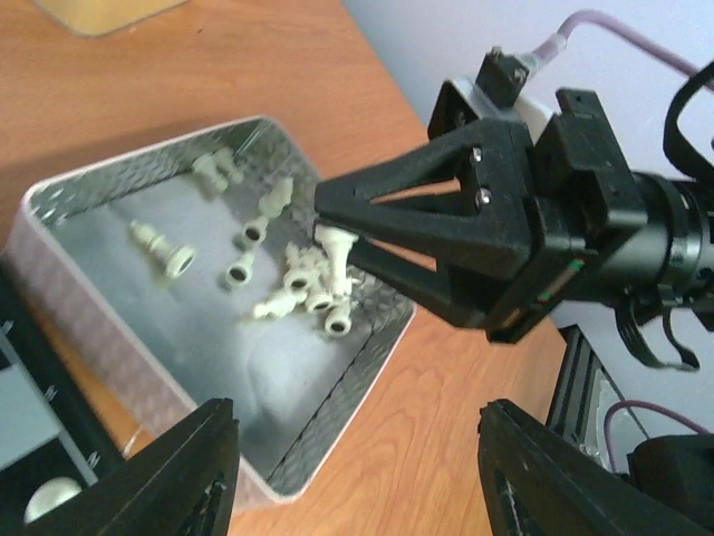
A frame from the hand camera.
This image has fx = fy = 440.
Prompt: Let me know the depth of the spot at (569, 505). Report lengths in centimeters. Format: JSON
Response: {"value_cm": 6.2}

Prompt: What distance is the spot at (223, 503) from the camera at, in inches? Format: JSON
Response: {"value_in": 3.7}

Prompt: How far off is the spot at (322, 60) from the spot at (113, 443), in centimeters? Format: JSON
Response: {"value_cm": 43.8}

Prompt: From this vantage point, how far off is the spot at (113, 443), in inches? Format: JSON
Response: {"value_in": 7.1}

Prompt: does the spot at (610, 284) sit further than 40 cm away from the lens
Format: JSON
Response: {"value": false}

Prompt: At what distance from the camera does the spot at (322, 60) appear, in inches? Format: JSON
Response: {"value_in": 19.1}

